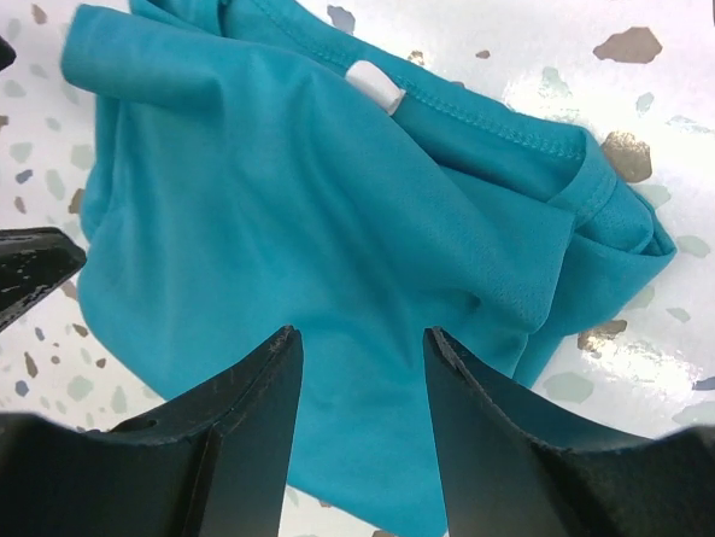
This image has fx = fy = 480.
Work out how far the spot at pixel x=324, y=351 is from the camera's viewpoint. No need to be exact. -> 9 inches.
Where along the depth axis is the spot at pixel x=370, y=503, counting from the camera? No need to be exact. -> 9 inches.
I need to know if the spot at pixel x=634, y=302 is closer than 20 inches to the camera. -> Yes.
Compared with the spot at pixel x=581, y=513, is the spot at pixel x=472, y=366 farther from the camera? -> Yes.
